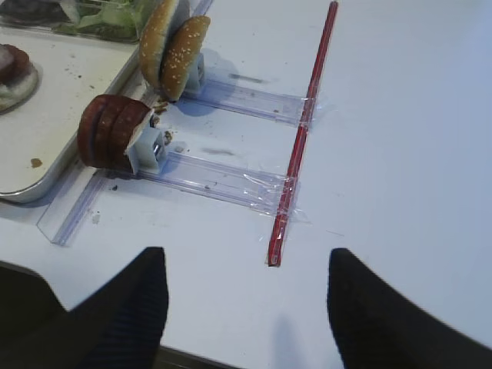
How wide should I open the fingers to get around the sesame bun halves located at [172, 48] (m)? 0.030 m.
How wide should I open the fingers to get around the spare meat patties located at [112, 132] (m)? 0.045 m.
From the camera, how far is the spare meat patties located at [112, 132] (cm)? 29.7 cm.
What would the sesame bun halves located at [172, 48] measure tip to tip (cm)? 7.8 cm.
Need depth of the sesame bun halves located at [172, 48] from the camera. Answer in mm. 331 mm.
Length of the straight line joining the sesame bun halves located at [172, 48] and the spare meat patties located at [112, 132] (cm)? 9.3 cm.
